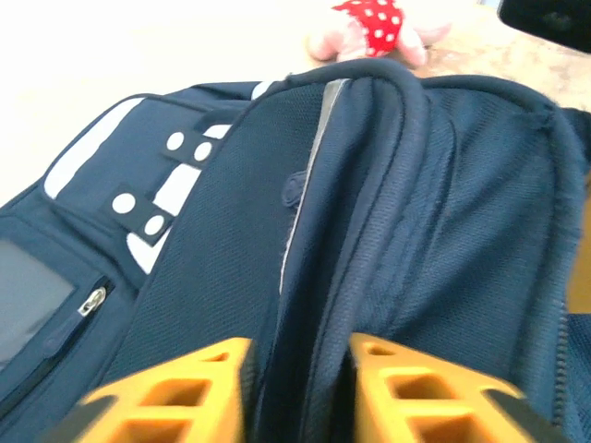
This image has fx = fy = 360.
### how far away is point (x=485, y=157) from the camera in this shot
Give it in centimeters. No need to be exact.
Roughly 10 cm.

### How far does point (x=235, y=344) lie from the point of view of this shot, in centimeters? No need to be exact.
Roughly 8 cm.

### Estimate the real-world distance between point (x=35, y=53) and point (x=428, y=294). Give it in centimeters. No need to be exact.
Roughly 59 cm.

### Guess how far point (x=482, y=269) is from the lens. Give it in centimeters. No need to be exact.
Roughly 9 cm.

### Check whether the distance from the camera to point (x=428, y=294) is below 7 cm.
Nope.

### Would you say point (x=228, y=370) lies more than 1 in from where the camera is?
Yep.

